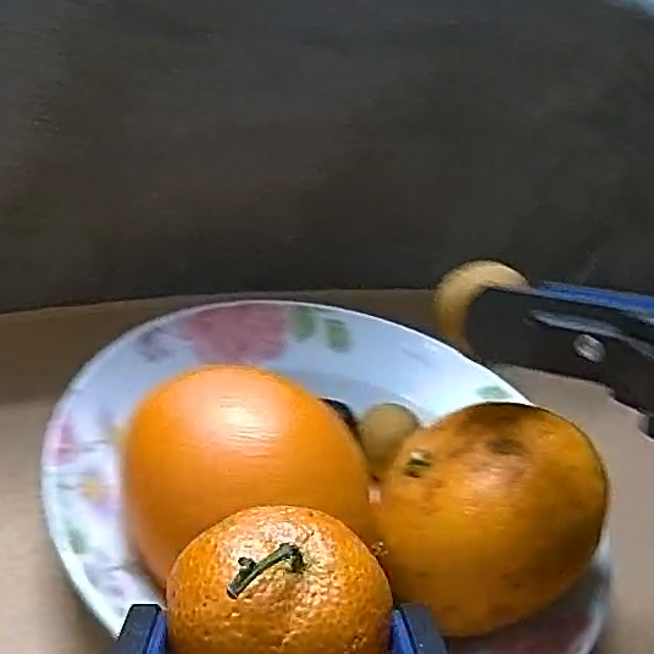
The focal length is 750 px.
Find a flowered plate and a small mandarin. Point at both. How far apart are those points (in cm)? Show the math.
Flowered plate: at (99, 403), depth ≈ 23.2 cm
Small mandarin: at (280, 616), depth ≈ 10.5 cm
Difference in the image plane ≈ 6.7 cm
Depth difference = 23.2 − 10.5 = 12.7 cm
Straight-line distance = √(difference in the image plane² + depth difference²) = √(6.7² + 12.7²) = 14.4 cm
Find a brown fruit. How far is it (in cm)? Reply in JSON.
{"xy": [467, 294], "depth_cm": 19.0}
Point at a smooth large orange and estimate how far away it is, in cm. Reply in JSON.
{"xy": [234, 463], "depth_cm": 18.0}
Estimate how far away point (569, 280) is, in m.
0.391
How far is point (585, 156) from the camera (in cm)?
33.2
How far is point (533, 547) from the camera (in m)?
0.183
